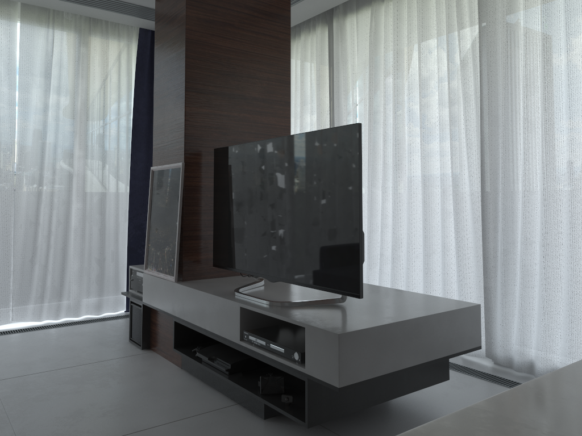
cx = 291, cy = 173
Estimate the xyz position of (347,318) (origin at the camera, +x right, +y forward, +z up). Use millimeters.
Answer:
(226, 2010, -583)

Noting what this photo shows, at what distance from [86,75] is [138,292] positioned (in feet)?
6.43

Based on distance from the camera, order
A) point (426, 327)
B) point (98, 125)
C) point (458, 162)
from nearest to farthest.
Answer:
1. point (426, 327)
2. point (458, 162)
3. point (98, 125)

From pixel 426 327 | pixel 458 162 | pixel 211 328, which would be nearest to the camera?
pixel 426 327

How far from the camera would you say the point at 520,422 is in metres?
0.48

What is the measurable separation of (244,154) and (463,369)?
177 centimetres

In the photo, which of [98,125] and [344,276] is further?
[98,125]

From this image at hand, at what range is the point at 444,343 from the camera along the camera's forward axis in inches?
83.7

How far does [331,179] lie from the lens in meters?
2.15

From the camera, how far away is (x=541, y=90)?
8.98 feet

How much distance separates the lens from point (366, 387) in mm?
2087

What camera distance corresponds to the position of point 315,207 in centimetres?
223

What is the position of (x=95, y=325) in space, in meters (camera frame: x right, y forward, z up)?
(-1.54, 3.95, -1.20)

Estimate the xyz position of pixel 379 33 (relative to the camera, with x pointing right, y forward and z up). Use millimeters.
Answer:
(676, 3818, 1062)

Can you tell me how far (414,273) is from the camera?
137 inches

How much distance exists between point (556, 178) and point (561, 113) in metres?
0.35

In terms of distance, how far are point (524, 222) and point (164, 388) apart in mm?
2152

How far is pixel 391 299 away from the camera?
2.41m

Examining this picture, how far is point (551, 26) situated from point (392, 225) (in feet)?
5.30

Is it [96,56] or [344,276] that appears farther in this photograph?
[96,56]

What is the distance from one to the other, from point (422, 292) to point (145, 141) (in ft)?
8.99

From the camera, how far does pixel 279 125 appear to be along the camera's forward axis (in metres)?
3.42

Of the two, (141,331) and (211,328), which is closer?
(211,328)
